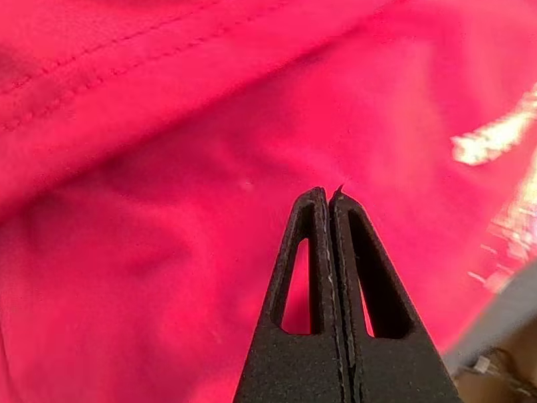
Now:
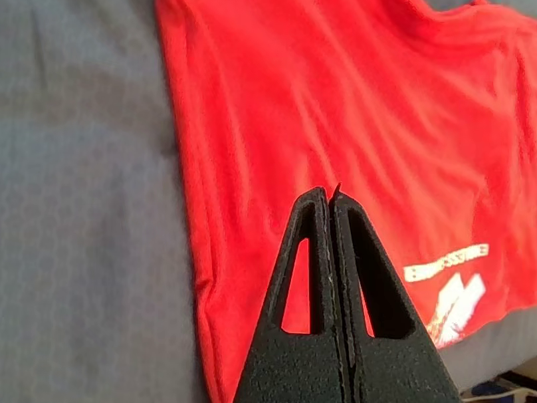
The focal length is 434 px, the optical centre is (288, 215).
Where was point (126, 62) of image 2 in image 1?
out of view
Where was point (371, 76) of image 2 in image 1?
out of view
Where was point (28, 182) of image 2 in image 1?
out of view
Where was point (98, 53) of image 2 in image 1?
out of view
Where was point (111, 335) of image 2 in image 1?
out of view
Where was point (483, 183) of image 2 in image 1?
out of view
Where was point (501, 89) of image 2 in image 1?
out of view
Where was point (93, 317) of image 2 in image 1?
out of view
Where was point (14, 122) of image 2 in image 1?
out of view
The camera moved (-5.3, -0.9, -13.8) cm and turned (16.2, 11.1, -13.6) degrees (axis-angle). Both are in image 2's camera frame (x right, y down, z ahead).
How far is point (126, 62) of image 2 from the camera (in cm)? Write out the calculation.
In image 1: out of view, so can't triangulate
Depth ≈ 19.1 cm
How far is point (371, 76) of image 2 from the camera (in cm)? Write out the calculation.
In image 1: out of view, so can't triangulate
Depth ≈ 28.0 cm
